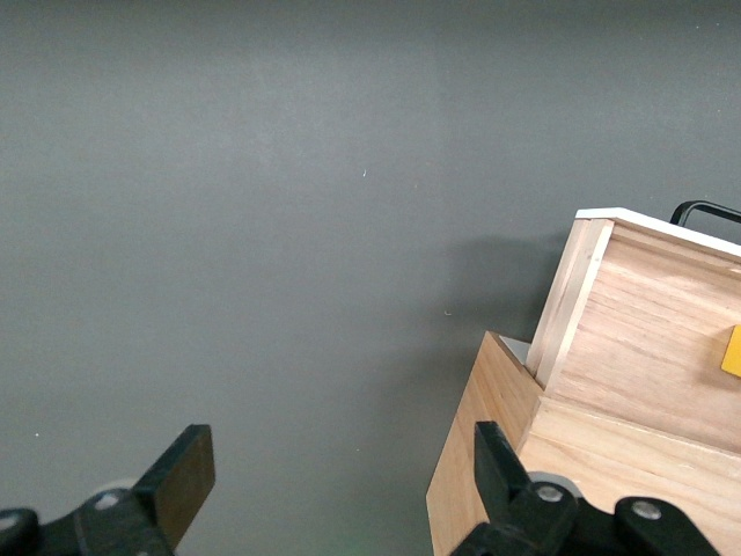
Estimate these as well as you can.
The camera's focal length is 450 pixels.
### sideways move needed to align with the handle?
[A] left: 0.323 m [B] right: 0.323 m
B

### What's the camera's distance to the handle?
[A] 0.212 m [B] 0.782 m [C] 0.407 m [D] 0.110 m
C

